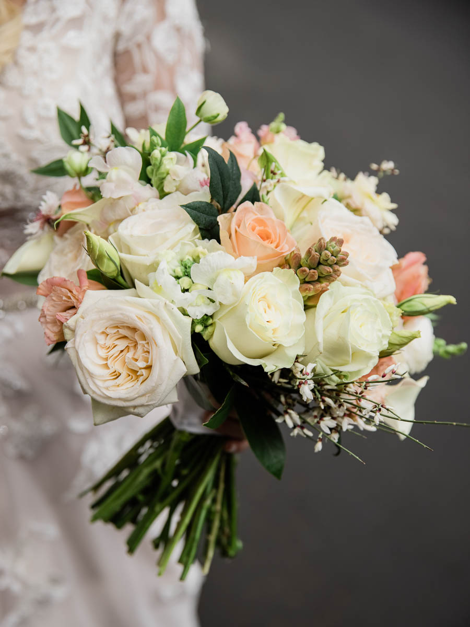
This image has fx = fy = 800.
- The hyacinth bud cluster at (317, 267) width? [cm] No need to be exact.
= 4
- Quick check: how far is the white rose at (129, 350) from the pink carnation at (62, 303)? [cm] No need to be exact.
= 6
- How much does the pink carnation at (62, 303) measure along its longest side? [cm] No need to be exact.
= 5
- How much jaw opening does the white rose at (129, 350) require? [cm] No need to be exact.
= 8
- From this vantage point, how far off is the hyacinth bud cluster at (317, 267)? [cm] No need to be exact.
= 53
